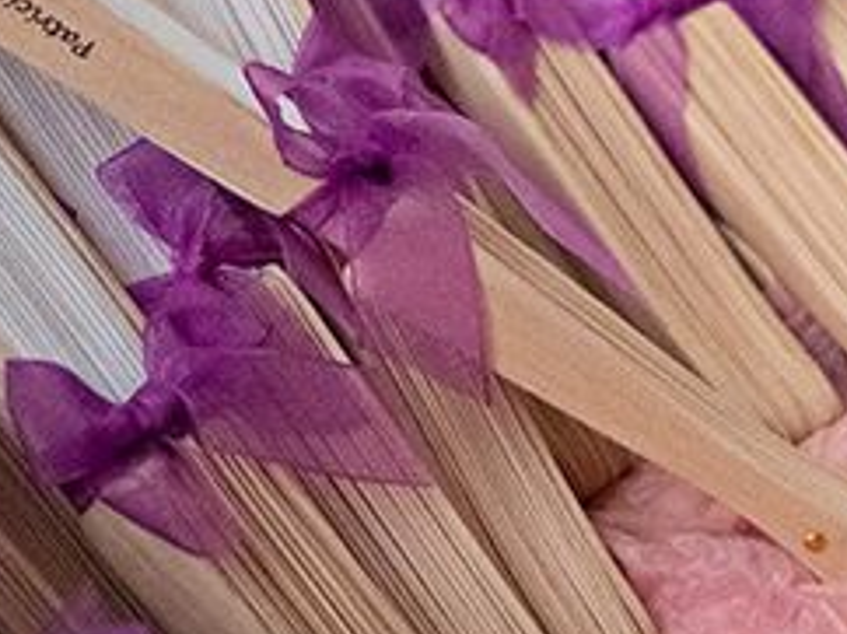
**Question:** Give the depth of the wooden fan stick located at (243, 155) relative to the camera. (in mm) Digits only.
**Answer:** 489

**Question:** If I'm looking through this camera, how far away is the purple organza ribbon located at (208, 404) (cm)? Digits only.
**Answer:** 47.2

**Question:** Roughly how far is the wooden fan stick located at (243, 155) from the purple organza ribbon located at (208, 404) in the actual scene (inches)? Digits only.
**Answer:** 1.6

